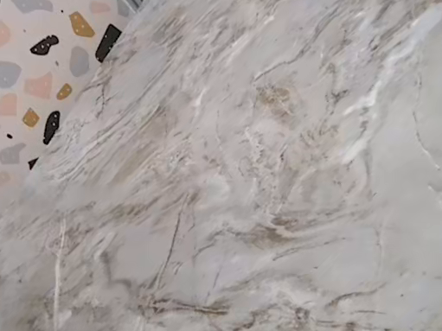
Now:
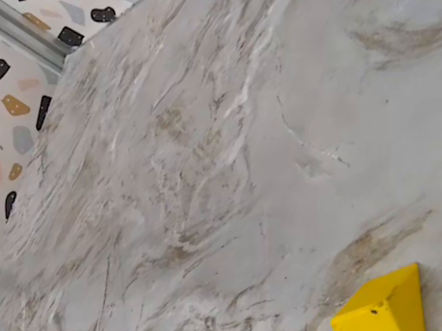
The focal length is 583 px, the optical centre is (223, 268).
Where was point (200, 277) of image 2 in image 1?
[294, 266]
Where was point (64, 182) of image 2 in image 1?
[130, 122]
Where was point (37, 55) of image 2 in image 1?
out of view
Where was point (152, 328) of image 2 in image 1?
[228, 301]
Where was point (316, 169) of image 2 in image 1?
out of view
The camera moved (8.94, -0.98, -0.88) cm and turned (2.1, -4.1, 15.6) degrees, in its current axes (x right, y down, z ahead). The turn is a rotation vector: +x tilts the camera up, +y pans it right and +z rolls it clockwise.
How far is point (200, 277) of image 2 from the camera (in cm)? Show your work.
Match in image 1: (294, 266)
Lens distortion: small
Without the rotation = (294, 266) rotated by (-2.1, 4.1, -15.6) degrees = (336, 262)
Parallax in x = 336 - 200 = 136 px
Pixels from centre = 336 - 223 = 113 px
Depth = (focal length * move right - pixels from centre * move ahead) / parallax = (583 * 8.94 - 113 * (-0.88)) / 136 = (5212.02 - (-99.44)) / 136 = 5311.46 / 136 = 39.1 cm
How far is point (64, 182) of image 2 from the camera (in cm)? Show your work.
Match in image 1: (130, 122)
Lens distortion: small, but non-square pixels can throw off triangulation
Depth ~ 66.5 cm
